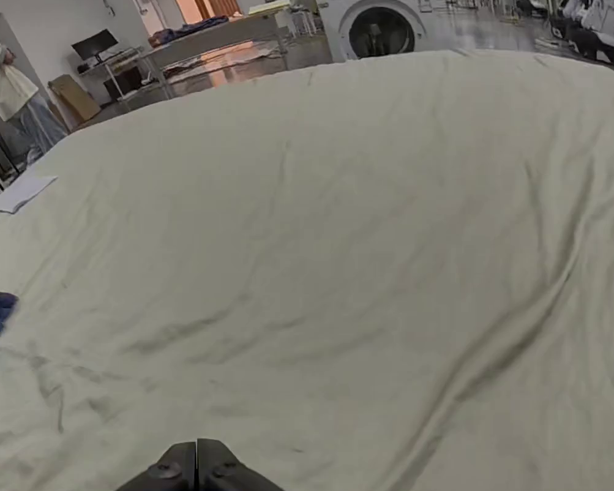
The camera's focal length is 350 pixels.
1. In the actual world, the surface at (58, 10) is how far from the surface at (152, 128)? Use a full sentence.
Going straight from the surface at (58, 10) to the surface at (152, 128) covers 5904 mm.
2. In the actual world, the surface at (95, 256) is how far from the surface at (223, 133)? Use a full sentence.
Going straight from the surface at (95, 256) to the surface at (223, 133) covers 341 mm.
3. In the actual world, the surface at (27, 314) is how far from the surface at (228, 123)? Use a full sentence.
Going straight from the surface at (27, 314) to the surface at (228, 123) covers 512 mm.
4. How far back from the lens is the surface at (152, 128)? Use a full sentence.
As far as I can tell, the surface at (152, 128) is 786 mm from the camera.
5. What's the distance to the surface at (27, 314) from the camera position? Use a full sentence.
The picture puts the surface at (27, 314) at a depth of 329 mm.
6. quick q: the surface at (223, 133) farther from cam than the surface at (142, 359)? Write 1 for yes and 0 for no.
1
